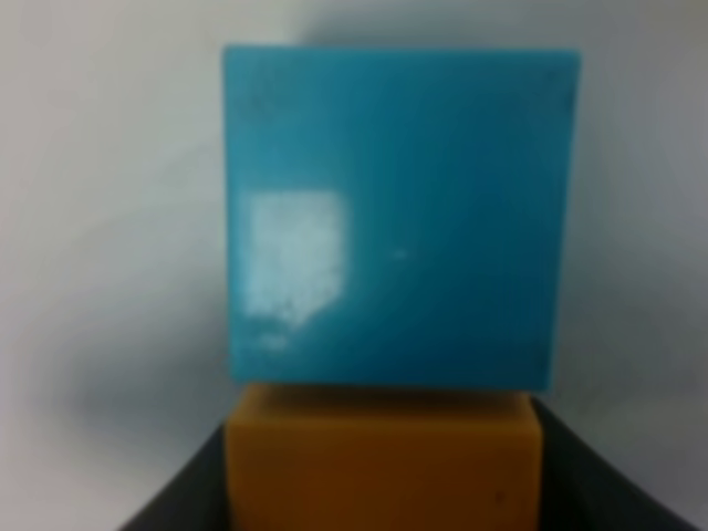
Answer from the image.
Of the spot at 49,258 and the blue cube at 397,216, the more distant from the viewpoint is the spot at 49,258.
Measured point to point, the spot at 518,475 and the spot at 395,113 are 5.3 cm apart.
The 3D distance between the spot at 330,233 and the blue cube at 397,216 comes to 0.9 cm.
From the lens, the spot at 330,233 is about 8.7 cm away.
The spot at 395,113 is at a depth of 8.2 cm.
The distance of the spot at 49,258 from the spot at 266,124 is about 7.8 cm.
